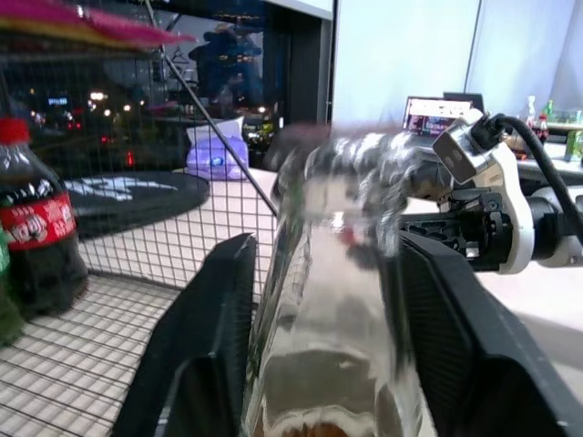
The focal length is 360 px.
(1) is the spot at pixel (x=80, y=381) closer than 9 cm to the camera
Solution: No
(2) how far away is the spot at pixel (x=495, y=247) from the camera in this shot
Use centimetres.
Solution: 23 cm
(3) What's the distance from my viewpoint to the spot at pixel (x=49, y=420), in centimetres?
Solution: 20 cm
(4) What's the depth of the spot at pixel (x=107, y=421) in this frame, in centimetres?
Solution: 20 cm
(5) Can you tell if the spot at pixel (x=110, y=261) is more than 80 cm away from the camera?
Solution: No
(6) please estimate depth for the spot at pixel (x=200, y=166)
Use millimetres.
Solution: 702 mm
